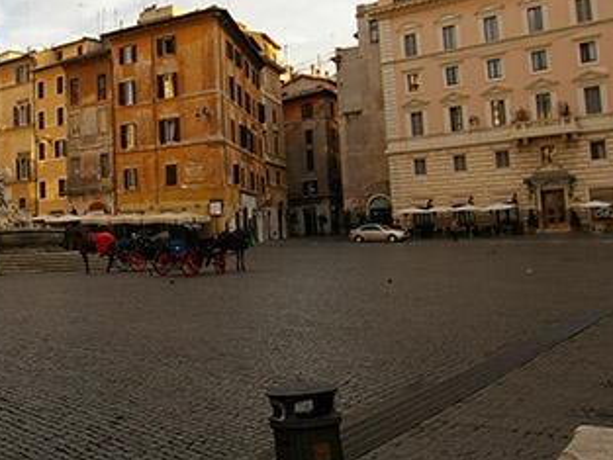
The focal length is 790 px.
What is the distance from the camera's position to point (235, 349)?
9.59 metres

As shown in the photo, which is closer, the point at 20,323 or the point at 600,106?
the point at 20,323

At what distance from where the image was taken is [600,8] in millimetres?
49663

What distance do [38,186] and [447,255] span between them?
31898 millimetres

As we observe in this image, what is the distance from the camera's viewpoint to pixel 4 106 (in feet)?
180

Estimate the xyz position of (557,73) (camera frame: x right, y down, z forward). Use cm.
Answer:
(1425, -943, 5087)

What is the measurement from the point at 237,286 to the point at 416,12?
4062 centimetres

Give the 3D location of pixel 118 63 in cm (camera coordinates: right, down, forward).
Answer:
(-1211, -1077, 4953)

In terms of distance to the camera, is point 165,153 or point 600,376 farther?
point 165,153

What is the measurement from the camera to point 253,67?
189ft

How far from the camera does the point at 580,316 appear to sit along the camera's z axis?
1265 cm

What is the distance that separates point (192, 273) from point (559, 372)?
597 inches

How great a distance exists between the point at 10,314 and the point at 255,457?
8876 mm

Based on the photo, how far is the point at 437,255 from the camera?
31469 millimetres

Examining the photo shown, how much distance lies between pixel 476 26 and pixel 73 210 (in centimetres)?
2844

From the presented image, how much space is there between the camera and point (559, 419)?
6.44 m

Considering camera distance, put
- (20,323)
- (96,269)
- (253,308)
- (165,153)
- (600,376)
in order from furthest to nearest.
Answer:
1. (165,153)
2. (96,269)
3. (253,308)
4. (20,323)
5. (600,376)

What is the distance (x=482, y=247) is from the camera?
3723 cm

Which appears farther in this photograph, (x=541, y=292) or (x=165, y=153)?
(x=165, y=153)

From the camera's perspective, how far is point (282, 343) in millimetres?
10091

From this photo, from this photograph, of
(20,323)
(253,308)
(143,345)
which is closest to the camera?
(143,345)

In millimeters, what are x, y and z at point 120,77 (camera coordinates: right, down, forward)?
(-11939, -9832, 49378)

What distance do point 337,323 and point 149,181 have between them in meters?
37.9
